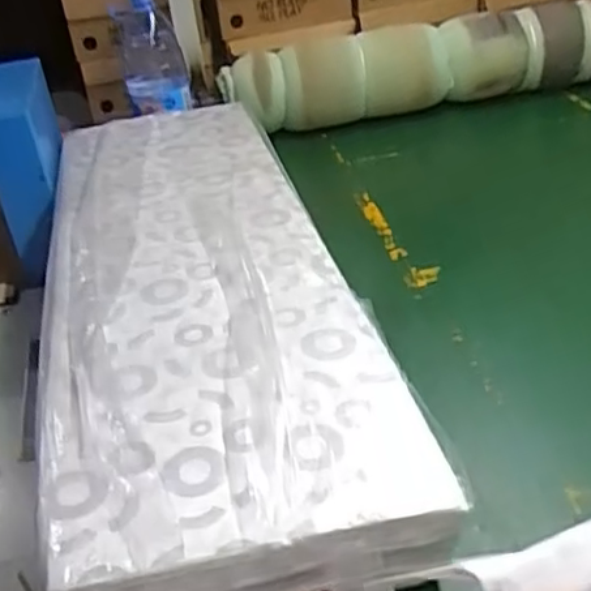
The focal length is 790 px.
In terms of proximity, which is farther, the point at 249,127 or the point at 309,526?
the point at 249,127

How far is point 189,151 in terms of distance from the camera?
1086 mm

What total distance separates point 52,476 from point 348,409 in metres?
0.23

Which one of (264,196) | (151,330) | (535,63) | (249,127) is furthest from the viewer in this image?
(535,63)

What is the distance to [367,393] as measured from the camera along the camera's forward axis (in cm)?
63.8

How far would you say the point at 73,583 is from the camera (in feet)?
1.64

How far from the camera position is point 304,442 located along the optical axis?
0.60m

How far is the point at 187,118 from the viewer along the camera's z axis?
1206 millimetres

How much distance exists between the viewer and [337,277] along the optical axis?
0.79 m

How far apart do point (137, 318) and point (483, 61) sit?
91.0cm

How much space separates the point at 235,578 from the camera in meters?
0.53

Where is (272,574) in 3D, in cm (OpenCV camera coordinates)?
(-1.6, 18.7, 53.2)

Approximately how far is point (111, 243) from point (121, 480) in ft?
1.24

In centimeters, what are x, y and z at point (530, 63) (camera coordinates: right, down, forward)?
(41.4, -41.0, 140.7)

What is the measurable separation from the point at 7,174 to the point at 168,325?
1.489ft

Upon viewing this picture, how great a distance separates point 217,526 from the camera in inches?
21.15

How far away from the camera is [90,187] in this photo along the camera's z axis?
1.05 m

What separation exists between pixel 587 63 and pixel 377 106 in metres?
0.37

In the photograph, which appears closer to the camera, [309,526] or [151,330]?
[309,526]

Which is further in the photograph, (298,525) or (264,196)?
(264,196)

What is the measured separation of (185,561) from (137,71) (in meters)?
0.97

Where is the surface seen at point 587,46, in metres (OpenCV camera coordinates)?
(0.512, -0.437, 1.401)

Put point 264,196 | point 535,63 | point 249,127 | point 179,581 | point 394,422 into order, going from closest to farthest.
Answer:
point 179,581, point 394,422, point 264,196, point 249,127, point 535,63
